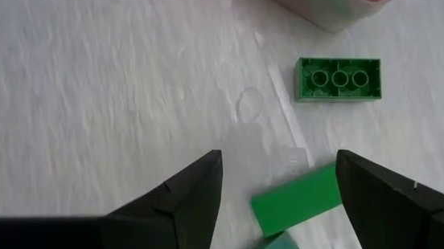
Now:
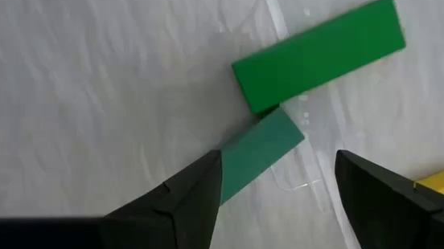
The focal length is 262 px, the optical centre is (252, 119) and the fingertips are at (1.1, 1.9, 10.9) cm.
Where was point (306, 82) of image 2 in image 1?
[302, 214]
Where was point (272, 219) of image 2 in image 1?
out of view
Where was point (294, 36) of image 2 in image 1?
[290, 182]
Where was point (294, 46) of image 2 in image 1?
[291, 189]
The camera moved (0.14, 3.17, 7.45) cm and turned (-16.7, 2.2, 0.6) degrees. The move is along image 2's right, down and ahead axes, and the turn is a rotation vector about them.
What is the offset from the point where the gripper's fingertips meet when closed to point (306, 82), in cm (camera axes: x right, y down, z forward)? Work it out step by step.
Match in image 1: (302, 214)
Lens distortion: small
Without the rotation = (302, 214) rotated by (16.7, -2.2, -0.6) degrees = (290, 133)
Parallax in y = 133 - 82 = 51 px
Pixels from centre = 133 - 119 = 14 px
Depth = (focal length * move down - pixels from centre * move ahead) / parallax = (262 * 3.17 - 14 * 7.45) / 51 = (830.54 - 104.3) / 51 = 726.24 / 51 = 14.2 cm
Right of the camera = (x - centre x) * depth / focal length = (306 - 252) * 14.2 / 262 = 2.9 cm
Down from the camera = (y - centre y) * depth / focal length = (82 - 119) * 14.2 / 262 = -2.0 cm
Offset = (right, down, depth) - fingertips = (2.9, -2.0, 14.2) - (1.1, 1.9, 10.9) = (1.8, -3.9, 3.3) cm
Would the fingertips close on that exact spot? no
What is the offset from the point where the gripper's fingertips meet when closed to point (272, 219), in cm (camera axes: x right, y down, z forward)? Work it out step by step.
Match in image 1: out of view, so can't triangulate
Depth ≈ 17.3 cm
Right of the camera = (x - centre x) * depth / focal length = (272 - 252) * 17.3 / 262 = 1.3 cm
Down from the camera = (y - centre y) * depth / focal length = (219 - 119) * 17.3 / 262 = 6.6 cm
Offset = (right, down, depth) - fingertips = (1.3, 6.6, 17.3) - (1.1, 1.9, 10.9) = (0.2, 4.7, 6.4) cm
Would the fingertips close on that exact spot? no
